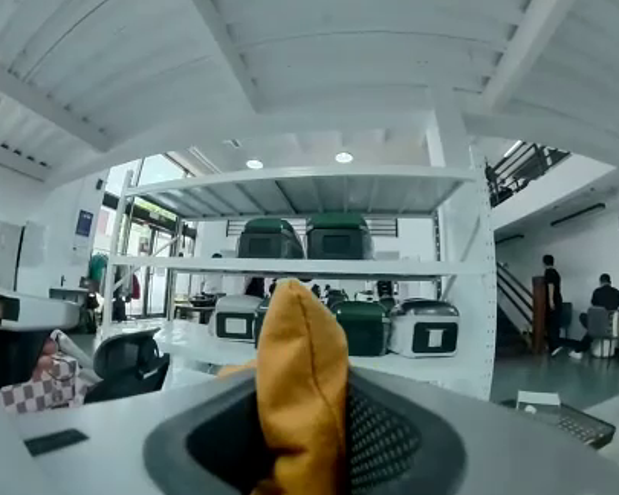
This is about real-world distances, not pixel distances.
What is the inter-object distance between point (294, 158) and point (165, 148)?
4.318 m

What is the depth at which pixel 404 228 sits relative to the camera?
5344 millimetres

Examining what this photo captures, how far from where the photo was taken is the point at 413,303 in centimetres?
100.3

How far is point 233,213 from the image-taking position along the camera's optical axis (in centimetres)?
164.8

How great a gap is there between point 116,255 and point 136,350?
2.364ft

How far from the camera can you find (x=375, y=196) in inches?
47.57

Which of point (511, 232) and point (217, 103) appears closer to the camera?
point (217, 103)

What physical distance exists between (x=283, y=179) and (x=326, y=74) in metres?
1.095

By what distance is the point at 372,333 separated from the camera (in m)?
0.968

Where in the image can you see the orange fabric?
(298,342)

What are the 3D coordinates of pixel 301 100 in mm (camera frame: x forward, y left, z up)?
(1662, 64, 1176)

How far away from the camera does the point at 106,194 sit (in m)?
3.775

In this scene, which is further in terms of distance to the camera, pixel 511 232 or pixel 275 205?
pixel 511 232

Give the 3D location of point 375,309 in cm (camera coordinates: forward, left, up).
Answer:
(100.6, -30.1, -28.3)

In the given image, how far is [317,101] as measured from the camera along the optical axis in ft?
5.366

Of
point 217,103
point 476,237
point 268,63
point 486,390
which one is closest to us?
point 486,390

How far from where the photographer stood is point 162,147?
6.380ft

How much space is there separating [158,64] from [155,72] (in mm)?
90
